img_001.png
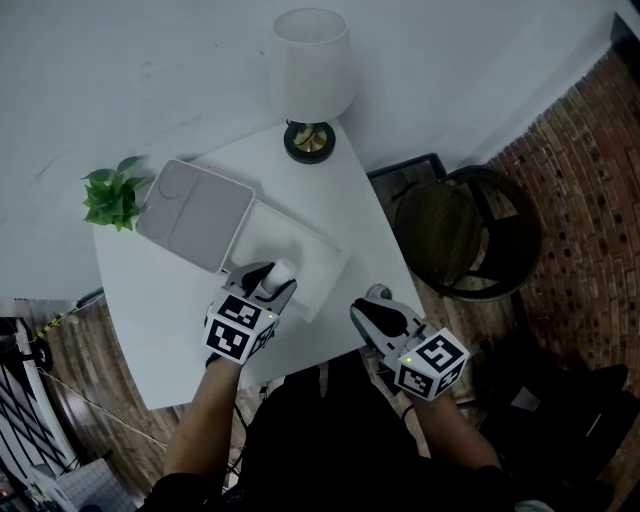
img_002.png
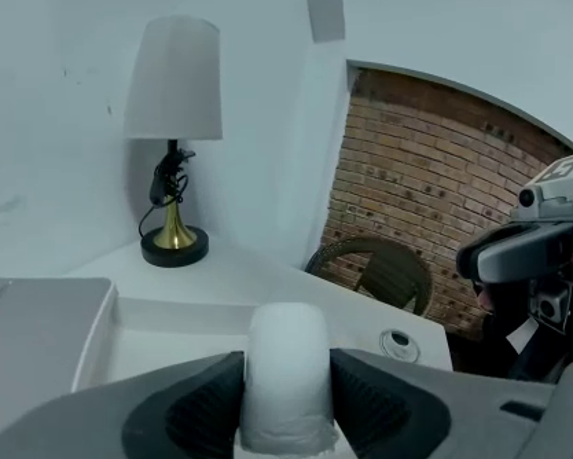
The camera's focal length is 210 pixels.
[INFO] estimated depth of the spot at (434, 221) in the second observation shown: 1019 mm
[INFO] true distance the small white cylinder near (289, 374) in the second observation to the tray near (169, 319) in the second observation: 184 mm
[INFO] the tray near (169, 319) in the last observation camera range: 195 mm
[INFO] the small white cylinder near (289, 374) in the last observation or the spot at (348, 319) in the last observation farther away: the spot at (348, 319) in the last observation
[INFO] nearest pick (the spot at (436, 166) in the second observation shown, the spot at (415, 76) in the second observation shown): the spot at (415, 76) in the second observation shown
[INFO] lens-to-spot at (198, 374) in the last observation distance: 60 mm
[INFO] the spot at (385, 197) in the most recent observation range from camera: 1103 mm
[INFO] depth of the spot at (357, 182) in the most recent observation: 1146 mm
